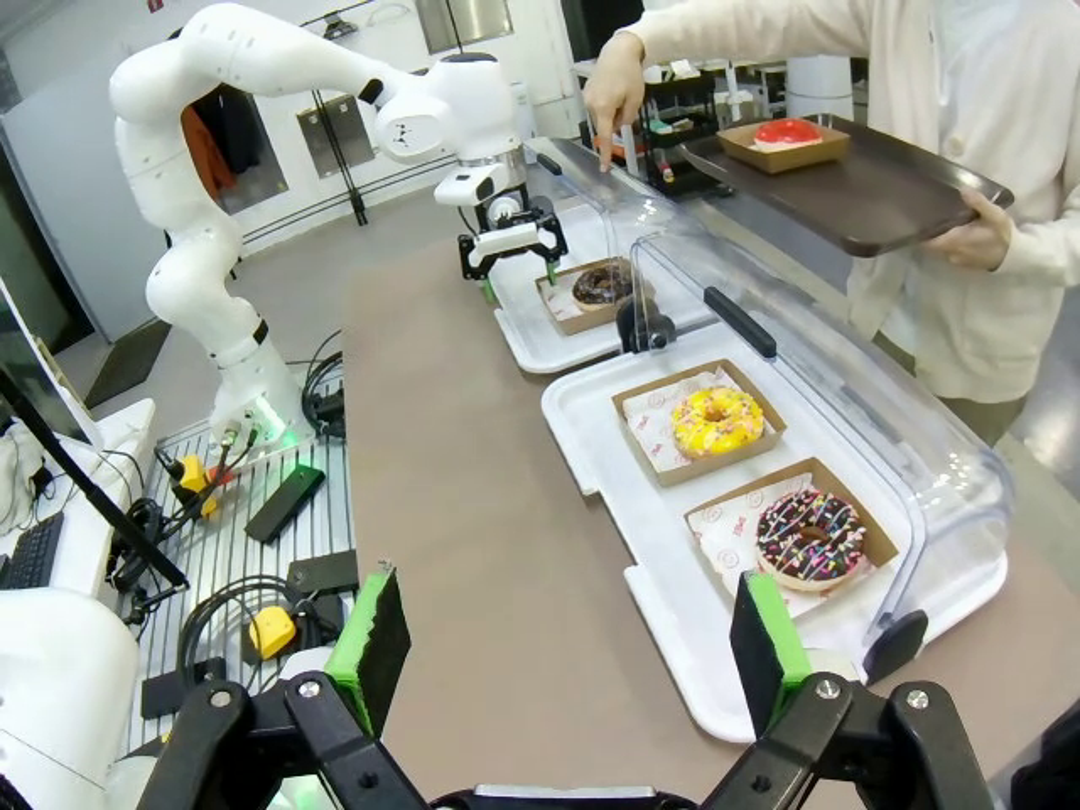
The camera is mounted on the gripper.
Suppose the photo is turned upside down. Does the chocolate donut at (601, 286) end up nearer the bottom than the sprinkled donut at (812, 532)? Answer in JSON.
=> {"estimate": "yes"}
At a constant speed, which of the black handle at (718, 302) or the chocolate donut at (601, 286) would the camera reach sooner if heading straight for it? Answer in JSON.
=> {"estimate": "the black handle"}
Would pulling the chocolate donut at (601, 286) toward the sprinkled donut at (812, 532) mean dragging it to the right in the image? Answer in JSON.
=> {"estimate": "yes"}
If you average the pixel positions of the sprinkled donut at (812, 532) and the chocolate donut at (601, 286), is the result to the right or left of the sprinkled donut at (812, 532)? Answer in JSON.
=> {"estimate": "left"}
